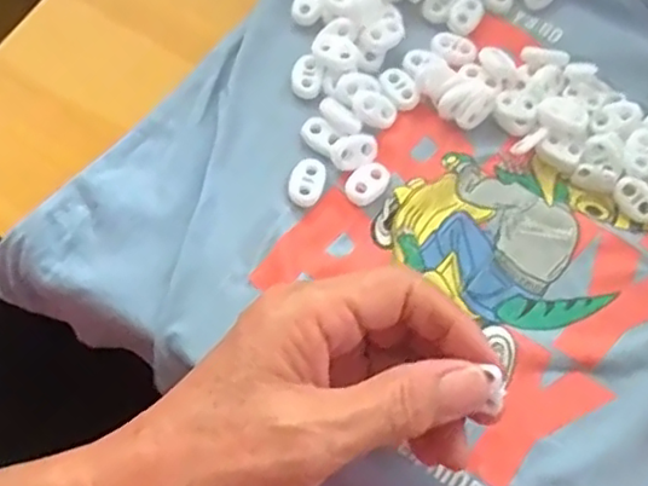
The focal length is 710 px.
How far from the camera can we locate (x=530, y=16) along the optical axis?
362mm

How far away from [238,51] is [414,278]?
0.16 metres

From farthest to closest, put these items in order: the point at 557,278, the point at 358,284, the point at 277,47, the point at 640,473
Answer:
1. the point at 277,47
2. the point at 557,278
3. the point at 640,473
4. the point at 358,284

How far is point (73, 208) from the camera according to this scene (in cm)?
30.8

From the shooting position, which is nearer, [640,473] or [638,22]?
[640,473]

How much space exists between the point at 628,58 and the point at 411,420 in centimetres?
22.9

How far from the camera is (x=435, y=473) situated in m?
0.28

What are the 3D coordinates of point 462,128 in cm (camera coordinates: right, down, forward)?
(6.5, -5.4, 33.9)

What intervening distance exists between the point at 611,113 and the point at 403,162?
99 millimetres

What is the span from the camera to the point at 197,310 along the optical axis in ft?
0.98

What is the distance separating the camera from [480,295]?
310 mm

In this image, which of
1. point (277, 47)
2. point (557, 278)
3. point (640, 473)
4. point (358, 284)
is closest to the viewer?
point (358, 284)

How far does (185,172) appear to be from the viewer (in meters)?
0.32

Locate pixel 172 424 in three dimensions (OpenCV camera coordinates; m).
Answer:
(-0.049, 0.058, 0.226)

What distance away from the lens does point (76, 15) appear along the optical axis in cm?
35.3

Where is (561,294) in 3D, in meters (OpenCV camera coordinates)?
(0.103, 0.022, 0.315)

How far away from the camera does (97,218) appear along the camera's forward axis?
0.31m

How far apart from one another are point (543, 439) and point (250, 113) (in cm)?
19.1

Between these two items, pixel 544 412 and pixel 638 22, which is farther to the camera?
pixel 638 22

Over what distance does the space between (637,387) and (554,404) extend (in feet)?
0.12

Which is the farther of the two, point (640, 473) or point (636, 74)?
point (636, 74)

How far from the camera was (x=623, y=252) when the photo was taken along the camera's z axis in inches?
12.68

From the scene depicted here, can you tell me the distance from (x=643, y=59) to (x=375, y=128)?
14.0 cm
